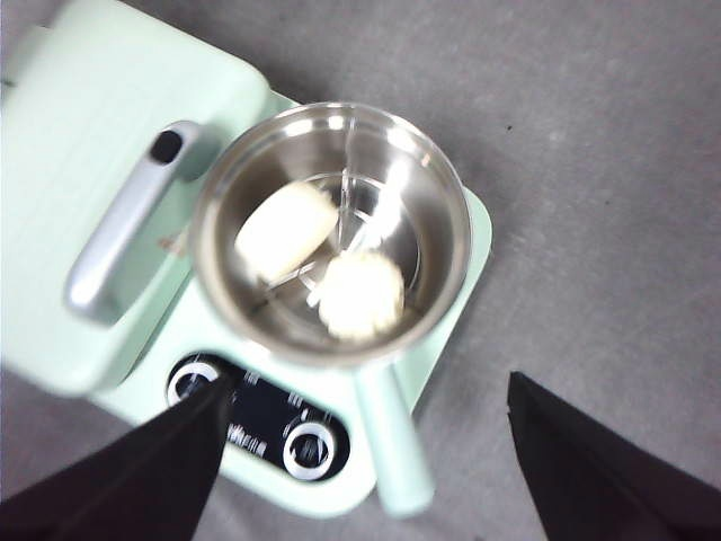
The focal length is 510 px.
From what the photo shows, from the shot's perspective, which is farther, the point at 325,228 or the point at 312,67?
the point at 312,67

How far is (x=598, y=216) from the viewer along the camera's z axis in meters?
0.427

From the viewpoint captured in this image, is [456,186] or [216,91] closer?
[456,186]

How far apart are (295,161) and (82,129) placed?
0.153 meters

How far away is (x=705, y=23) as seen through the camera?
0.455 m

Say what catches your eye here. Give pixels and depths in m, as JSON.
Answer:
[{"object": "ridged bun", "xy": [361, 295], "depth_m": 0.295}, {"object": "smooth pillow-shaped bun", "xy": [286, 231], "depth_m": 0.291}, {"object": "steamer", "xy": [334, 231], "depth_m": 0.314}]

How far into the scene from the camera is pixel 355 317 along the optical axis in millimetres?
292

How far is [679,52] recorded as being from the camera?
450mm

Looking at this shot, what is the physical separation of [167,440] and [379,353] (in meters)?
0.183

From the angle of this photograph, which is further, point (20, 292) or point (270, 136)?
point (20, 292)

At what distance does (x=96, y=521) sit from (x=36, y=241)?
316mm

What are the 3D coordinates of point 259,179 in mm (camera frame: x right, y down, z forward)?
(-64, -52, 297)

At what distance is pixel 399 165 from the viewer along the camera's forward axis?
28.9 centimetres

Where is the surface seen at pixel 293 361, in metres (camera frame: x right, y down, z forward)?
(-0.040, 0.049, 0.268)

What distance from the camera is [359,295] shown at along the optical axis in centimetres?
29.5

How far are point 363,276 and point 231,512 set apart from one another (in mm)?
225

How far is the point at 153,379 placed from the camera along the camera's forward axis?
0.349 meters

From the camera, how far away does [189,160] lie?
31.0cm
